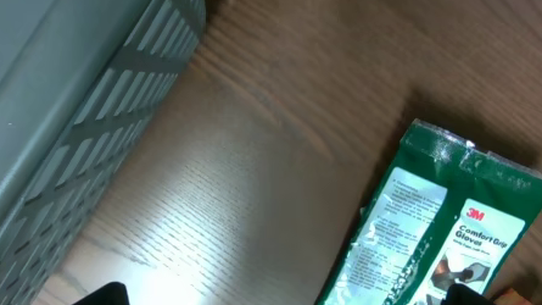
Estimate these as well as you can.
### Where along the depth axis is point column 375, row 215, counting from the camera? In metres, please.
Approx. 0.348 m

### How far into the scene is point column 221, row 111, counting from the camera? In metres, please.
Approx. 0.370 m

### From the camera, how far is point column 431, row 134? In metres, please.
Approx. 0.328 m

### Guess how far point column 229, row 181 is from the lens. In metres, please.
Approx. 0.376 m

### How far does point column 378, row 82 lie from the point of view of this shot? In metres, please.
Approx. 0.363 m

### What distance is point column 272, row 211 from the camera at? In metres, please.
Approx. 0.379 m

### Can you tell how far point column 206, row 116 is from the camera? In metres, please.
Approx. 0.370 m

